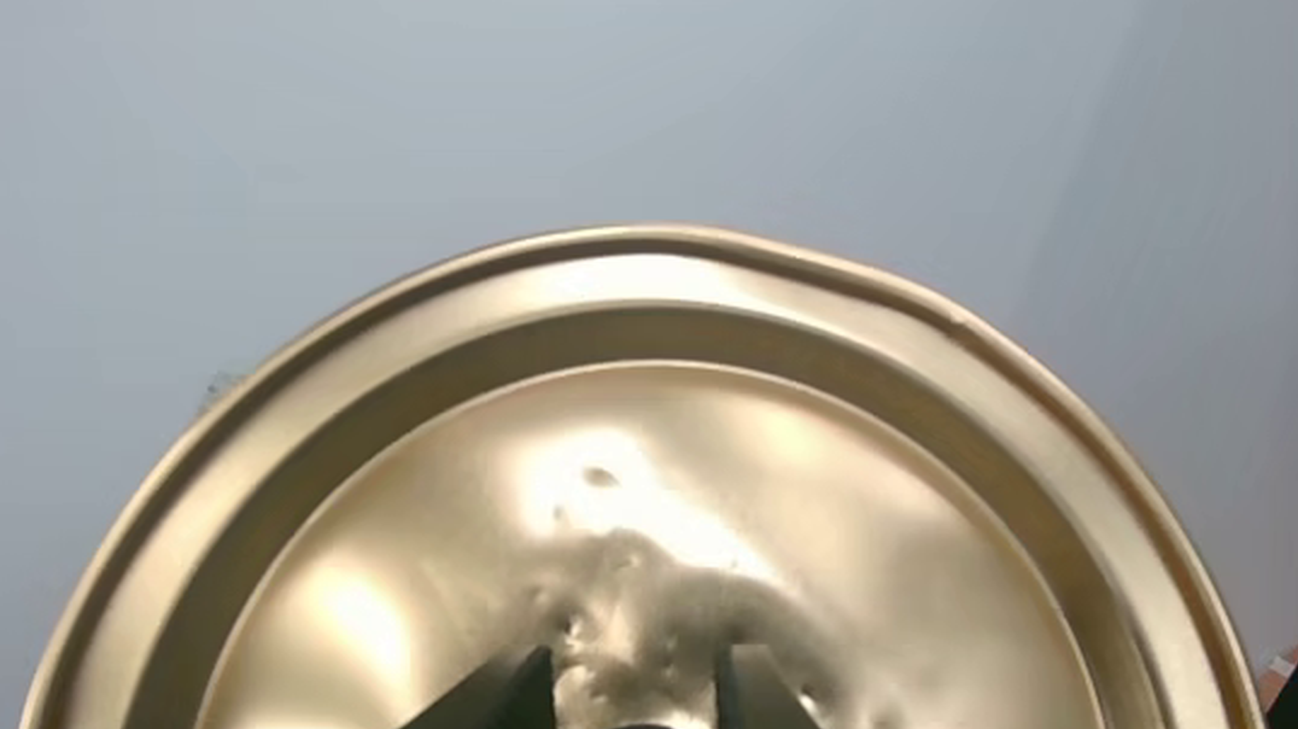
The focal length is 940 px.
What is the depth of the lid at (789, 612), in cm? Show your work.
Physical size ~ 15.8 cm
Edges: (105, 542), (1240, 659)
Size in pixels = sqrt((1240 - 105)**2 + (659 - 542)**2) = 1141 px
Distance = focal length * physical size / size in pixels = 940 * 15.8 / 1141 = 13.0 cm
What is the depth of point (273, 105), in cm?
36.2
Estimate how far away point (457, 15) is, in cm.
37.9
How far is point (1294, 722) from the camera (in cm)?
34.9
